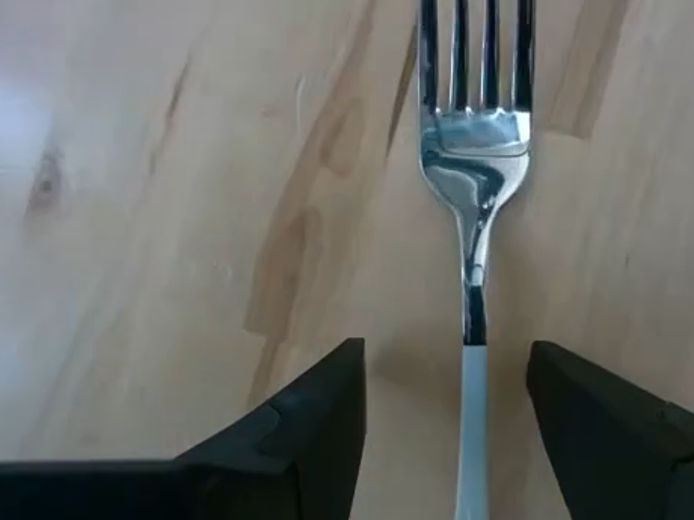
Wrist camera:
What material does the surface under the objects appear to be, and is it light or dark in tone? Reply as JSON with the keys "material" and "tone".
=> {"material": "wood", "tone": "light"}
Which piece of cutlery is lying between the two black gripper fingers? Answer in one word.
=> Fork
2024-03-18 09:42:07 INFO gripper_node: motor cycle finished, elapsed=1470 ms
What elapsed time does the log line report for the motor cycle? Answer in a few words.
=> 1470 ms
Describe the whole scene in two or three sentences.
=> A shiny metal fork with a pale blue-grey handle lies on a light wooden surface, its tines pointing toward the top of the photo. Two black gripper fingers reach in from the bottom, one on each side of the handle.
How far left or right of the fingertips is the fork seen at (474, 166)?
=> Right by 0.4 cm.
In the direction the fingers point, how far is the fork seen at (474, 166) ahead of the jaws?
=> 1.1 cm.
